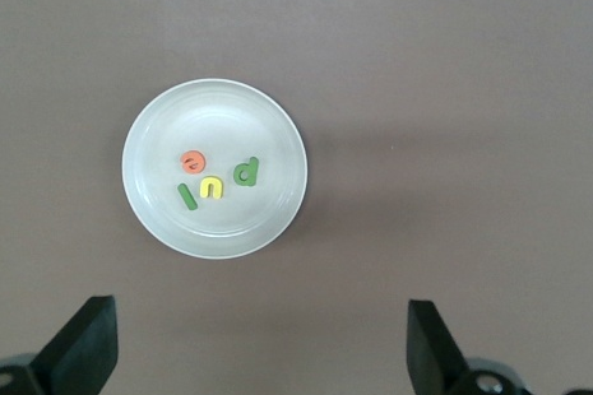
Could you work out how far sideways the hand must move to line up with the plate located at [214, 157]? Measure in centimetres. Roughly is fine. Answer in a sentence. -> For the fingers to line up with the plate located at [214, 157], the hand should shift 8 cm to the left.
Distance the end effector must still advance to come level with the plate located at [214, 157]? Measure in centimetres. Roughly is fine. Answer in a sentence. -> Moving straight along its axis, the tool tip reaches the level of the plate located at [214, 157] after 38 cm.
